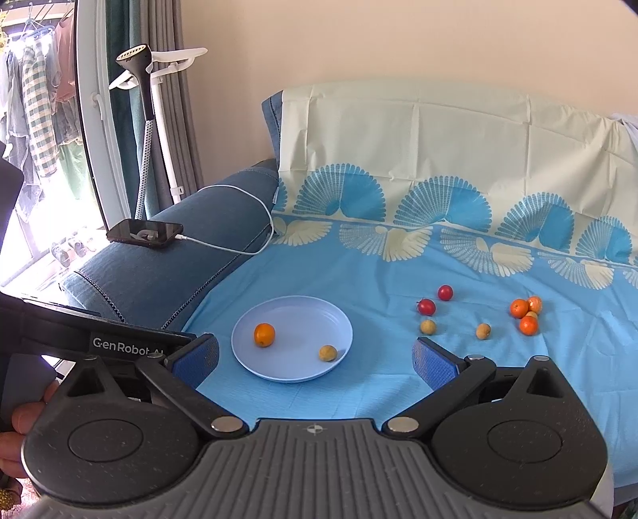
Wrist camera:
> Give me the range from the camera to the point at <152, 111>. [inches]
29.0 inches
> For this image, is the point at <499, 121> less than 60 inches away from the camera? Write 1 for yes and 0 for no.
1
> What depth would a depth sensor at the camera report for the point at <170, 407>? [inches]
2.6 inches
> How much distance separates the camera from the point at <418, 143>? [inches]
27.4 inches
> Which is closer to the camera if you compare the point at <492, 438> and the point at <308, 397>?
the point at <492, 438>
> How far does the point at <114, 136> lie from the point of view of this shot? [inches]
33.5 inches
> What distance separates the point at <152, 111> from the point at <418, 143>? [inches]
31.2 inches
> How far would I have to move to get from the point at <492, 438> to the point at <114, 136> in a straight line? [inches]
49.0 inches
